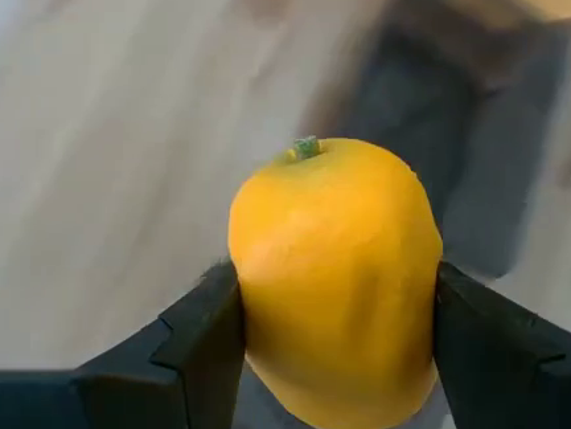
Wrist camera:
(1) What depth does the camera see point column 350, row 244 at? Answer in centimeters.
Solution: 9.1 cm
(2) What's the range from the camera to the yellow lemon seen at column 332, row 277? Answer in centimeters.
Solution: 9.1 cm
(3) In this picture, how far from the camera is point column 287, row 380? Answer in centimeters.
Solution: 10.3 cm
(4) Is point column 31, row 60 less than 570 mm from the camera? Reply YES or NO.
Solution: YES
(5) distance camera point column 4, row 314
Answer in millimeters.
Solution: 265 mm
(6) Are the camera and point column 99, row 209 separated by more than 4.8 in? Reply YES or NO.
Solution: YES
